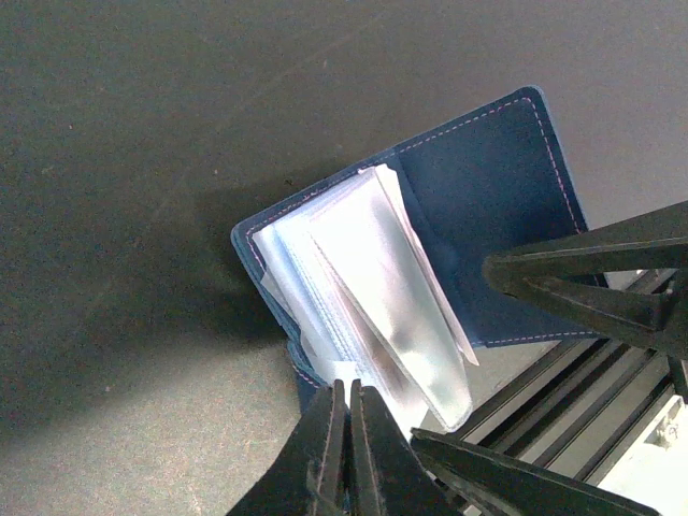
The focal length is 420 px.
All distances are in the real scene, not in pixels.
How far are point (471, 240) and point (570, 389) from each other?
0.15m

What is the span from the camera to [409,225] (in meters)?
0.17

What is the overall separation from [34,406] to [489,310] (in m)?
0.17

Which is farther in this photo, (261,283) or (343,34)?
(343,34)

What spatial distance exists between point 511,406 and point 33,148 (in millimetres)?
249

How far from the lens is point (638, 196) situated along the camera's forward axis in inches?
12.31

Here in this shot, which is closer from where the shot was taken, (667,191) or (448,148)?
(448,148)

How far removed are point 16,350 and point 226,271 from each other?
0.07 meters

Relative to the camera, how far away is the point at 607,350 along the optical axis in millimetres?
287

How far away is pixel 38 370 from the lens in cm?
12.8

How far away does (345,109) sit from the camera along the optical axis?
0.614 ft

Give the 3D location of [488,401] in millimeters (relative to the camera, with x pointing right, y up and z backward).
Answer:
(79, -77, -230)

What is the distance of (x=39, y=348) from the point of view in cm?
12.8

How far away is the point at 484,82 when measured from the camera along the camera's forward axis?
0.763 ft

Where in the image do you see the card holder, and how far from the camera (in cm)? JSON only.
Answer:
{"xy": [489, 194], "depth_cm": 16.0}

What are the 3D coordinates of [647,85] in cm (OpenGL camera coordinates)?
(23.6, 13.7, -32.6)

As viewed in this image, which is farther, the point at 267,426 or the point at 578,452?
the point at 578,452

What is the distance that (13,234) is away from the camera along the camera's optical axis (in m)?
0.13
